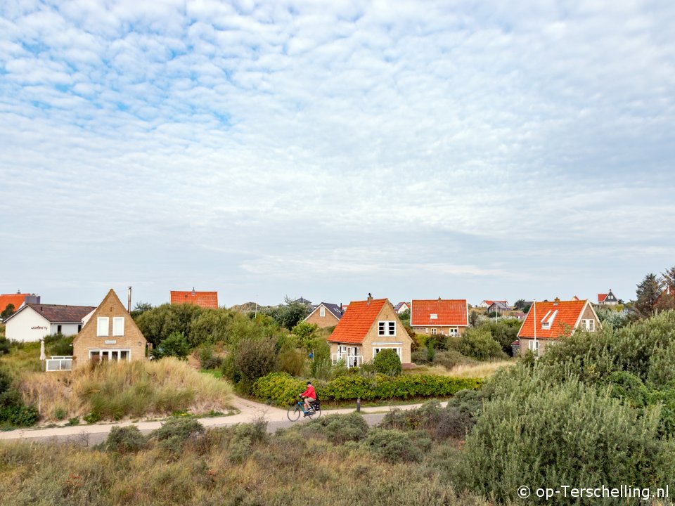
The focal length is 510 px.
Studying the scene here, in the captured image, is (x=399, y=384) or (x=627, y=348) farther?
(x=399, y=384)

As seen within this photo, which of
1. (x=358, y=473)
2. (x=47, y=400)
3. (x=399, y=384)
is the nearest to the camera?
(x=358, y=473)

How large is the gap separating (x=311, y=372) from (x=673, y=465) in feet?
71.7

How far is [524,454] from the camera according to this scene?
265 inches

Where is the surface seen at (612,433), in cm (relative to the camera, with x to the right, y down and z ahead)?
(360, 236, 667)

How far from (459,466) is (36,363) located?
983 inches

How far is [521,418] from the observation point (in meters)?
6.98

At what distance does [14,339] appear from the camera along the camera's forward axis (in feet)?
146

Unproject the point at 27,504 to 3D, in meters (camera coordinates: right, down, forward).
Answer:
(-3.83, 3.11, 6.29)

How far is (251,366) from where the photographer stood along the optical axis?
2545 centimetres

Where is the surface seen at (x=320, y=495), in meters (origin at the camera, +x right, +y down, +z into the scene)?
(-0.23, 3.28, 6.86)

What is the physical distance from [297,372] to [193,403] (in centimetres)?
779

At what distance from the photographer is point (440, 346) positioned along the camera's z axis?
44750 mm

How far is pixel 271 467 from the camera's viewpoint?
8891mm

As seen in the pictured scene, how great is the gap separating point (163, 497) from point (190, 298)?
56.7m

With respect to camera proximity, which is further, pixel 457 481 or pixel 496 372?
pixel 496 372

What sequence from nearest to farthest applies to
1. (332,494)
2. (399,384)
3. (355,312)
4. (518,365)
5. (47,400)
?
(332,494), (518,365), (47,400), (399,384), (355,312)

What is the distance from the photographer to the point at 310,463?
912 centimetres

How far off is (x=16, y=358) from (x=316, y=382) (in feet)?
60.8

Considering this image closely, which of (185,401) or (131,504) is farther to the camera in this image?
(185,401)

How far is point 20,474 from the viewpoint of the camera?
792 centimetres

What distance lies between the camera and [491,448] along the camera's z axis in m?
7.11

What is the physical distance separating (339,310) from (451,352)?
3521 cm
